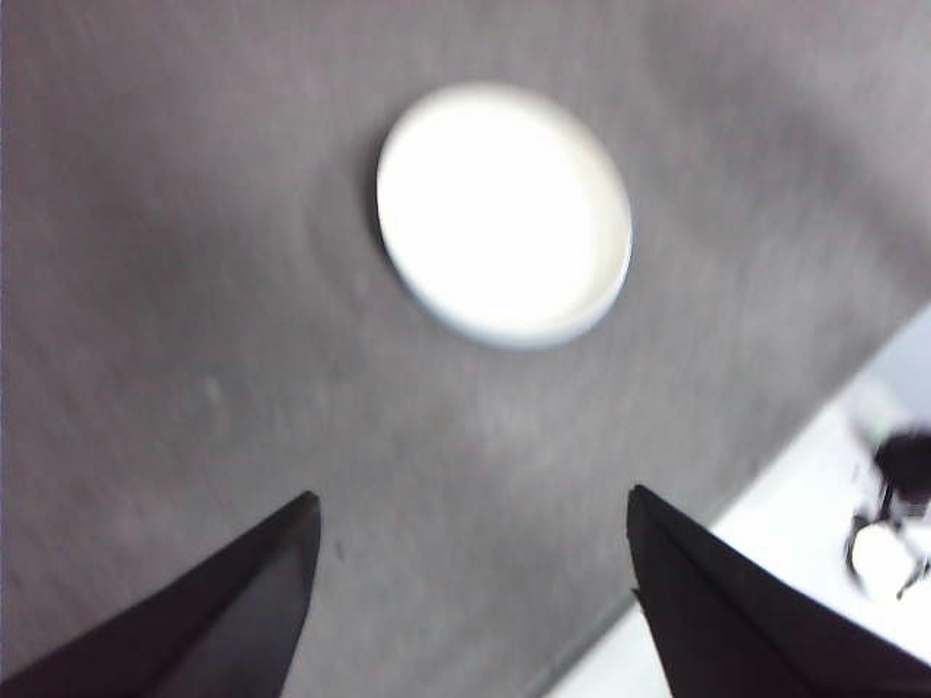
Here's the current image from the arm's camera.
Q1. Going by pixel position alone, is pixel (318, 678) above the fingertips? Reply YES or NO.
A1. NO.

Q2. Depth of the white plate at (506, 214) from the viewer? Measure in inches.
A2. Maybe 20.5 in.

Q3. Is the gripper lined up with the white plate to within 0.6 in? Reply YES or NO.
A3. NO

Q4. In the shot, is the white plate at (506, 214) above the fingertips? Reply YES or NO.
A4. YES.

